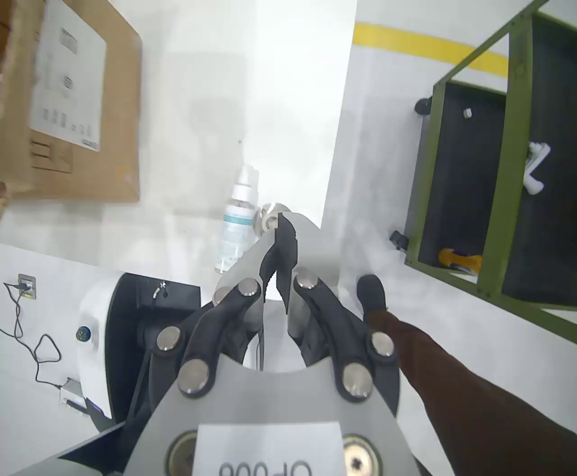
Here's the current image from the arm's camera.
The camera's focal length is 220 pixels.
distance camera to the spot at pixel (182, 33): 0.28m
viewer distance to the spot at pixel (314, 163): 0.29m
direct distance the spot at pixel (208, 48)–the spot at pixel (213, 277): 0.32m
